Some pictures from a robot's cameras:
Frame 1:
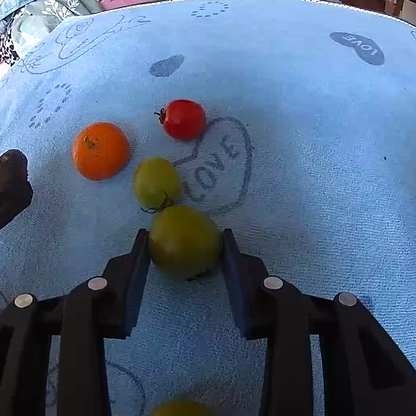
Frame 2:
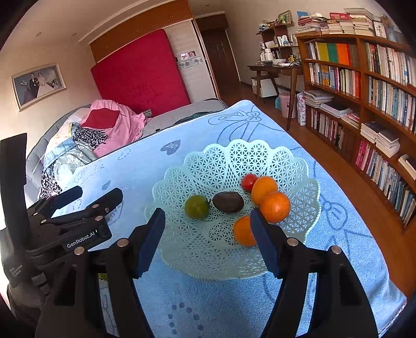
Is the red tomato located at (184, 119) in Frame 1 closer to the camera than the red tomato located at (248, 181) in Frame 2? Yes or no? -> yes
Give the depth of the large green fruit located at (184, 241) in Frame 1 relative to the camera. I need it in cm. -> 10.6 centimeters
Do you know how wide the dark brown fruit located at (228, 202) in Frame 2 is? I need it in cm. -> 4.2 centimeters
